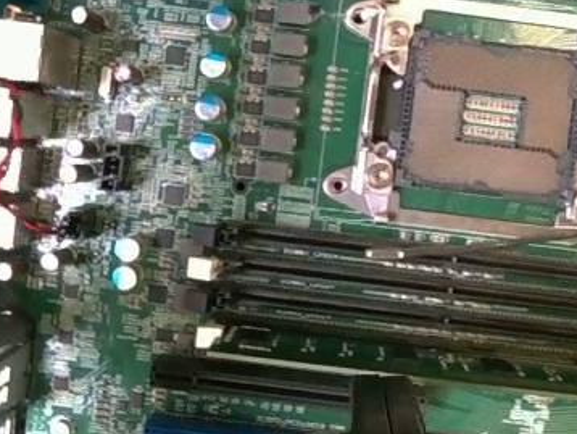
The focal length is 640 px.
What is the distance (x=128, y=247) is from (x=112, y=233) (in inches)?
0.48

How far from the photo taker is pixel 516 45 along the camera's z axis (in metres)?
0.199

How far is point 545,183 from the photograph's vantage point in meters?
0.203

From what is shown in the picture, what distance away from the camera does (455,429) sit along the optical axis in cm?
21.6

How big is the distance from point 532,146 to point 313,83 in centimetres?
7.5

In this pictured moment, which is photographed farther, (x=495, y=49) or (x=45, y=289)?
(x=45, y=289)

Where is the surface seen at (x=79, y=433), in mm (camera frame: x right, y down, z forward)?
(-70, 73, 227)

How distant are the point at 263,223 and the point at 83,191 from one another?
6.2 cm

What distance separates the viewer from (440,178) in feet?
0.676

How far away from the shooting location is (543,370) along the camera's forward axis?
7.77 inches

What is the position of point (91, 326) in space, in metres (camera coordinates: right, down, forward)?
(-0.066, 0.036, 0.222)

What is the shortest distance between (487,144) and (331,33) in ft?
0.208

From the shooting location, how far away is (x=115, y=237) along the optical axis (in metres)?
0.218

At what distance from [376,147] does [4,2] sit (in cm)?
12.8

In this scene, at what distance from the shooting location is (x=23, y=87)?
0.631ft

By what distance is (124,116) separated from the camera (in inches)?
8.36

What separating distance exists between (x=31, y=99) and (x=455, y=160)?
0.445 ft

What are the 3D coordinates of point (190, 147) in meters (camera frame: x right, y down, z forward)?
(-0.031, -0.022, 0.204)

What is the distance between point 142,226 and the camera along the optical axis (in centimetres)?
21.7

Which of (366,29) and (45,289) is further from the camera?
(45,289)
